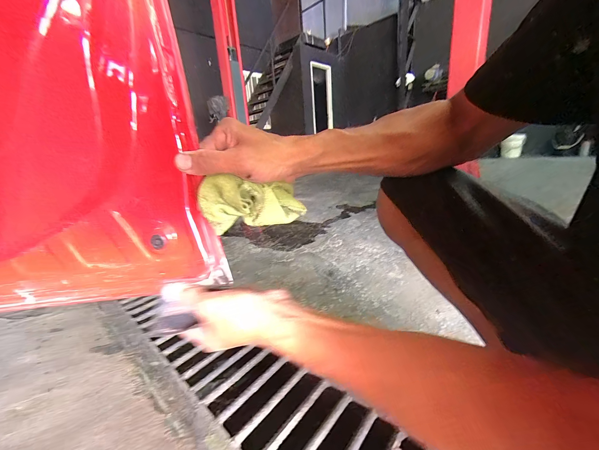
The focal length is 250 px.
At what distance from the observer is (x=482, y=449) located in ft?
0.527

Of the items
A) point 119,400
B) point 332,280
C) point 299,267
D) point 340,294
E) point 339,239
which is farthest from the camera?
point 339,239

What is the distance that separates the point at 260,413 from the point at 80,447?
0.313 meters

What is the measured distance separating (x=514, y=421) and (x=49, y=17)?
1.728 feet

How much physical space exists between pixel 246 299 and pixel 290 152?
0.542ft

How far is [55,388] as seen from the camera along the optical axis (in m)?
0.562

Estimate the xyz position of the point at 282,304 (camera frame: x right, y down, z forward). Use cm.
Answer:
(-1.8, 8.3, 26.4)

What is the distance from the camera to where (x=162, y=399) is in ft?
1.786

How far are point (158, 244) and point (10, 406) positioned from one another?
0.602 metres

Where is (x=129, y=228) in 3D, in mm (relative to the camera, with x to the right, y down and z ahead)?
(-195, 4, 290)

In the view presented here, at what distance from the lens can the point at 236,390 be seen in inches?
25.70

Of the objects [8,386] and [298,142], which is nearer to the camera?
[298,142]

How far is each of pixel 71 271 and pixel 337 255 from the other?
980 millimetres

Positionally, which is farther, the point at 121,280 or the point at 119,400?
the point at 119,400

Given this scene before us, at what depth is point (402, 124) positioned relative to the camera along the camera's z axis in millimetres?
318

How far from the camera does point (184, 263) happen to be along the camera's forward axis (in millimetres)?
293

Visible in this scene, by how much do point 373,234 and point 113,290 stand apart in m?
1.272

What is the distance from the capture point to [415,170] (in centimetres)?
34.0

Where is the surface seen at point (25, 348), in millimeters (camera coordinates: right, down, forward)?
(-740, 332, 681)

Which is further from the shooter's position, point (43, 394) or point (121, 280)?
point (43, 394)

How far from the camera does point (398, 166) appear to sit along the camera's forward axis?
32.9cm

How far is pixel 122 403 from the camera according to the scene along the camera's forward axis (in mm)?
531

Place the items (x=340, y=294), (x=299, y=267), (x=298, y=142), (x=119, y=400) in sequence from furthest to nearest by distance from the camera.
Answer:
(x=299, y=267) → (x=340, y=294) → (x=119, y=400) → (x=298, y=142)
